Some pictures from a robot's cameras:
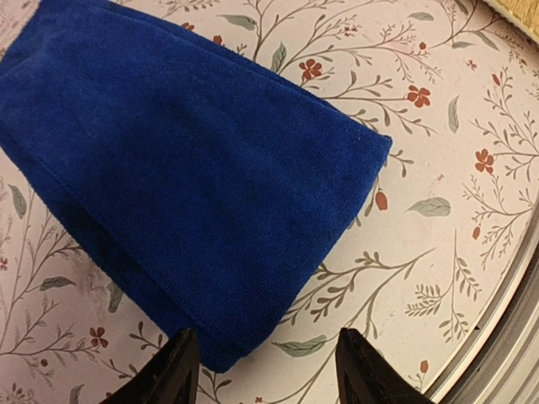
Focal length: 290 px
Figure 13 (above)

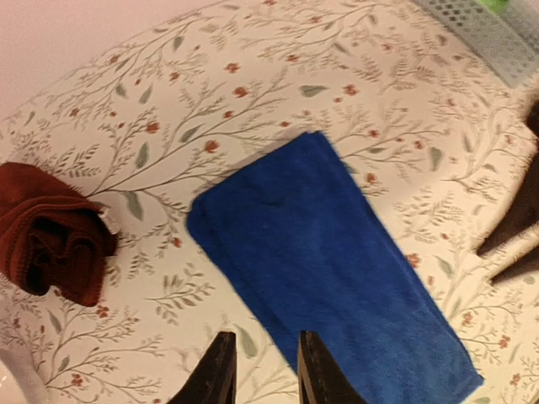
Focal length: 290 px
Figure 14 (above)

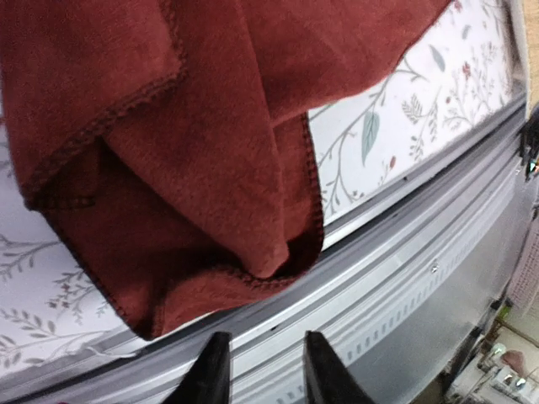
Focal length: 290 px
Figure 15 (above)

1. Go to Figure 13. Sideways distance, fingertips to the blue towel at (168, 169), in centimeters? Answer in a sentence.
The left/right displacement of the blue towel at (168, 169) relative to the tool tip is 5.3 cm to the left.
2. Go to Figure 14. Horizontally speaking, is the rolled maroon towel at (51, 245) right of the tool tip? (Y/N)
N
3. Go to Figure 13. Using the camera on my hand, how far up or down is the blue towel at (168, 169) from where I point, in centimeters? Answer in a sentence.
The vertical component of the blue towel at (168, 169)'s offset from the gripper axis, in the wrist image, is 3.8 cm up.
